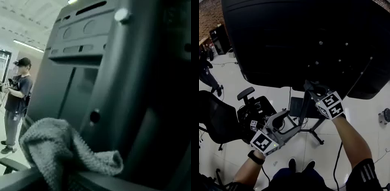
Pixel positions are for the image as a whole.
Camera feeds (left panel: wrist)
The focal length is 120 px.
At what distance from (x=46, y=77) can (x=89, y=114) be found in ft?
1.321

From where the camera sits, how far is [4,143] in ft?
5.939

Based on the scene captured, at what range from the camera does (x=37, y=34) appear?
3.674 meters

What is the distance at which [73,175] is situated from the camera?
84 millimetres

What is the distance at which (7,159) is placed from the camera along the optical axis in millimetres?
708

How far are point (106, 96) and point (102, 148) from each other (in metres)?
0.048

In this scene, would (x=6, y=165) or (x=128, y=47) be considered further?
(x=6, y=165)

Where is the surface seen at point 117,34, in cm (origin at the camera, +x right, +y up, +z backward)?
(2.1, 5.3, -10.7)

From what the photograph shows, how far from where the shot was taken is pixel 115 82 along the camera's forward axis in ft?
0.335

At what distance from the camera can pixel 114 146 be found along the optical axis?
0.112m

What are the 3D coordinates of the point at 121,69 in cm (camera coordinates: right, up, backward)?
(2.1, 2.1, -10.2)

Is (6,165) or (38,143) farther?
(6,165)

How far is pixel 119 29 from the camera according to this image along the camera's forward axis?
0.349 ft

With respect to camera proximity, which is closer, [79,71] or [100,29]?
[100,29]

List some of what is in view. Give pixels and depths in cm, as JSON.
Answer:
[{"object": "grey cloth", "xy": [61, 153], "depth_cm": 8.6}]

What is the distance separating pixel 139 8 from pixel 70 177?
0.154 meters

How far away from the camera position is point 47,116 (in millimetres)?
396

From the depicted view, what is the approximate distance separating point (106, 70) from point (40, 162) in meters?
0.093
